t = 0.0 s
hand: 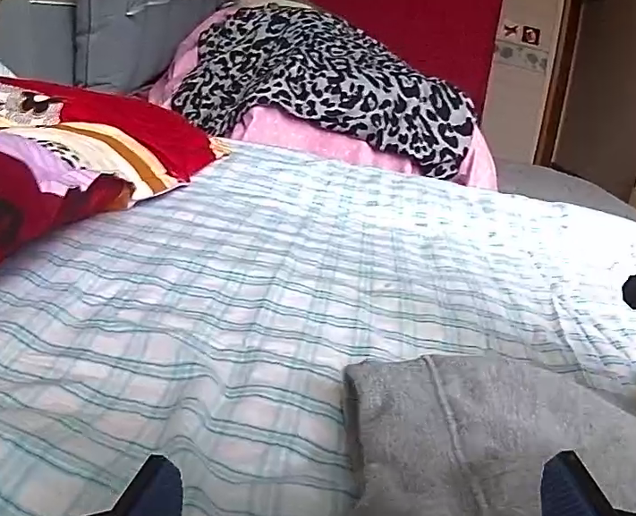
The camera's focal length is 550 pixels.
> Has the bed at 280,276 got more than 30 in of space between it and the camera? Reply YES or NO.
NO
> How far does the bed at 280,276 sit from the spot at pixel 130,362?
6.5 in
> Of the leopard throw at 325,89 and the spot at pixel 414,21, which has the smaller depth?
The leopard throw at 325,89
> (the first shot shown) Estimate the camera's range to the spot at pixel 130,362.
11.3 in
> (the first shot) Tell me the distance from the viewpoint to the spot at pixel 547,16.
141.8 in
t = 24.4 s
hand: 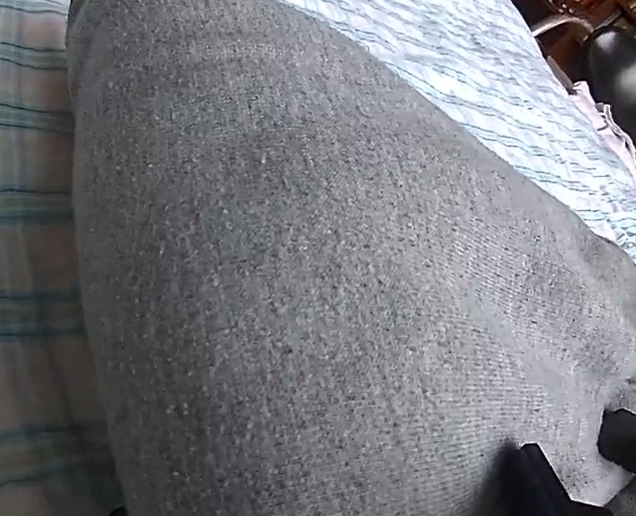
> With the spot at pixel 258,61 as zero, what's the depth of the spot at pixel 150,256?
-1.0 in
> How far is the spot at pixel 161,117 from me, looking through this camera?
4.0 in
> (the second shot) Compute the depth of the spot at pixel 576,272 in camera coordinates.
6.1 in
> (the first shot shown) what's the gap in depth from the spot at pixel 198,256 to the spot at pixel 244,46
39.6 in
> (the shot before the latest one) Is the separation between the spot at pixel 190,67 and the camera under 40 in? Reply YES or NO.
NO
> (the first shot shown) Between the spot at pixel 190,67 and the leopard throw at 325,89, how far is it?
22.0 in
